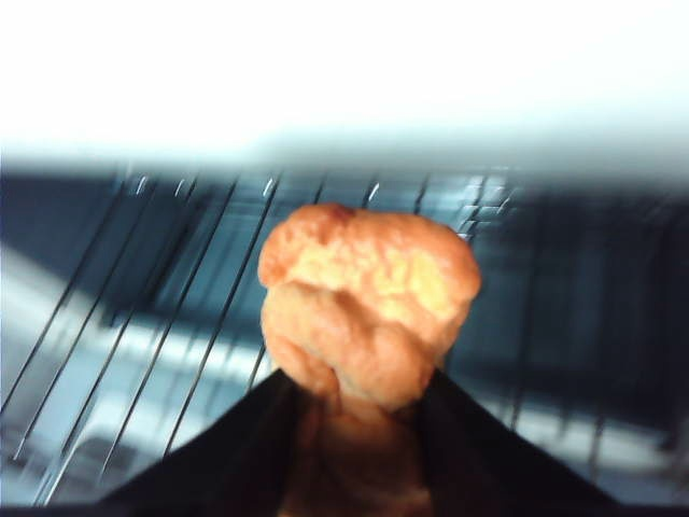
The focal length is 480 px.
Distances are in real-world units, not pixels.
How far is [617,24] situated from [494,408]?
0.482 feet

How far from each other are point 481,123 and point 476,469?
11.0 cm

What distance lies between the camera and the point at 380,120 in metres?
0.162

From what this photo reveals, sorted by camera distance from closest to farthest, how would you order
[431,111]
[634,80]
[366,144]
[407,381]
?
[407,381], [634,80], [431,111], [366,144]

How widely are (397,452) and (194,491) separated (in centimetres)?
4.3

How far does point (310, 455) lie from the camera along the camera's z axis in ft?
0.332

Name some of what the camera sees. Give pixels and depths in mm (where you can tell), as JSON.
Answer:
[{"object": "bread", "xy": [366, 303], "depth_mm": 100}, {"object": "rack", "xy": [140, 322]}]

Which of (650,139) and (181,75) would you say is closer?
(650,139)

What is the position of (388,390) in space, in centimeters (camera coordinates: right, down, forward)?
(0.7, 2.6, 9.3)

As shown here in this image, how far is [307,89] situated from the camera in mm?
158

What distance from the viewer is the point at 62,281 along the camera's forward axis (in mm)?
247

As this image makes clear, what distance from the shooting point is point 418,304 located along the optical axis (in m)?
0.100

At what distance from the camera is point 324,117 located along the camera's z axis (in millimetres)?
168

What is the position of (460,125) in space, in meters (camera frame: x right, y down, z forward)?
(0.034, -0.042, 0.156)

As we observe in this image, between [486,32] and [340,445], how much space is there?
0.105m

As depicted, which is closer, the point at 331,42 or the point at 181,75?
the point at 331,42

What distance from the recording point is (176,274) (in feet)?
0.949

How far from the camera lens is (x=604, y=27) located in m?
0.117
